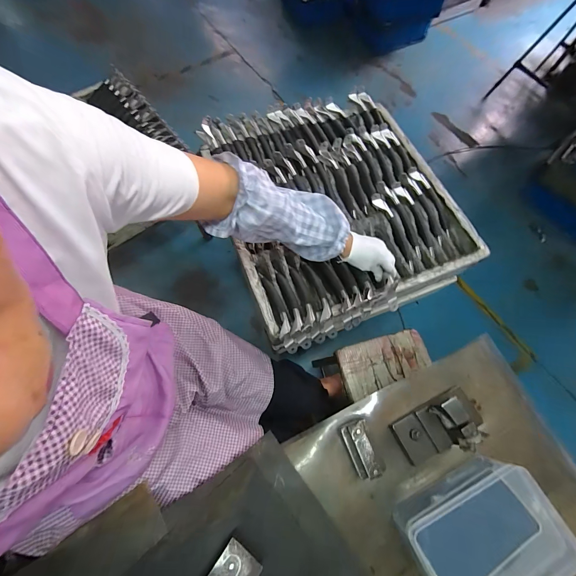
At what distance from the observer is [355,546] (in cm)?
40.3

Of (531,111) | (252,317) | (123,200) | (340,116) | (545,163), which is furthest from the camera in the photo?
(531,111)

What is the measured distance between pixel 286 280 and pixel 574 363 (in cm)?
172.8

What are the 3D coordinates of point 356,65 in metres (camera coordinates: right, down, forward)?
(0.500, -1.618, 2.115)

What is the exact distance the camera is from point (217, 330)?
23.36 inches

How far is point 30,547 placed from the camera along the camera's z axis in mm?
403

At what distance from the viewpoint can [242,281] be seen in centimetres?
136.0

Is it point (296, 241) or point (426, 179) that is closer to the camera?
point (296, 241)

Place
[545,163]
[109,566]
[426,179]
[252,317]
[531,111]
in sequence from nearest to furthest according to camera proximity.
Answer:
[109,566]
[426,179]
[252,317]
[545,163]
[531,111]

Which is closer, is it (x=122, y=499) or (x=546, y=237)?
(x=122, y=499)

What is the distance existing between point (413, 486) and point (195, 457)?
0.343 metres

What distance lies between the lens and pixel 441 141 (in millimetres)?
1829

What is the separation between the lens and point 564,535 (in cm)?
34.9

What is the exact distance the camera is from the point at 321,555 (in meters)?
0.401

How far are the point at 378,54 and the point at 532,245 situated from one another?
1.750 metres

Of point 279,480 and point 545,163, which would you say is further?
point 545,163

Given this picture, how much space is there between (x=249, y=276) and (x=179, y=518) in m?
0.417

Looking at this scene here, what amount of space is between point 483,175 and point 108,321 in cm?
206.1

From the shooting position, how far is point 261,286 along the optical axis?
62.0 cm

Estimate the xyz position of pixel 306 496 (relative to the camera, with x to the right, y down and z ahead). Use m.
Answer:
(0.028, 0.305, 0.426)

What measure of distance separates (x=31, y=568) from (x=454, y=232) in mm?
978

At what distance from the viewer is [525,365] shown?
1.305 metres

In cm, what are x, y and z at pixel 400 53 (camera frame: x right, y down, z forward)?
(80.9, -169.4, 210.0)
